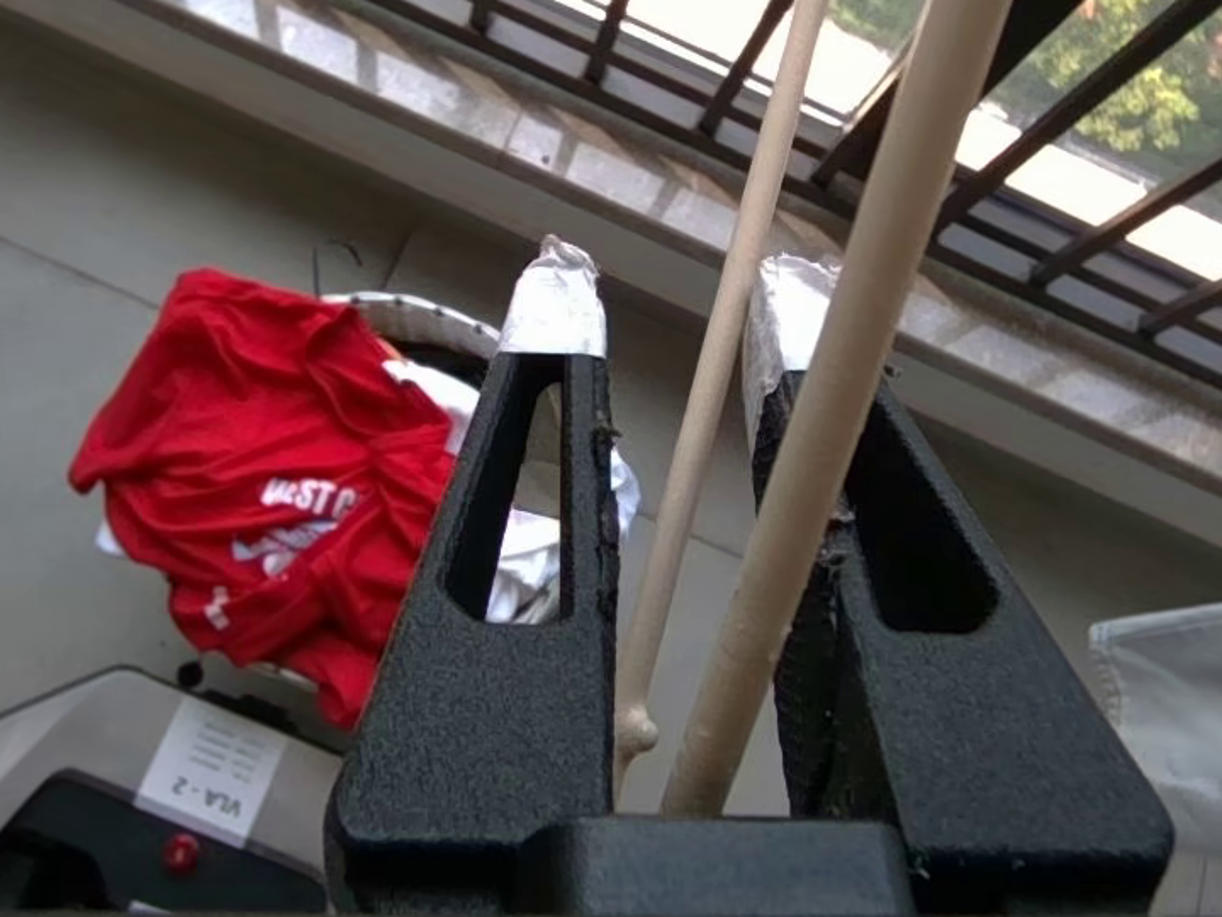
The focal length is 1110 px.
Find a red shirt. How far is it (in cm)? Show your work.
Pixel: (262, 483)
Opposite edges: (189, 635), (362, 318)
Span in the image = √((362 - 189)² + (635 - 318)²) = 361 px
Physical span ≈ 30.9 cm
Distance = focal length · physical span / span in the image = 1110 · 30.9 / 361 = 95.0 cm
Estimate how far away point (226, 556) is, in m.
0.91
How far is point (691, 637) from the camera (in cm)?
131.7
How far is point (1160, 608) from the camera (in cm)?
142.7
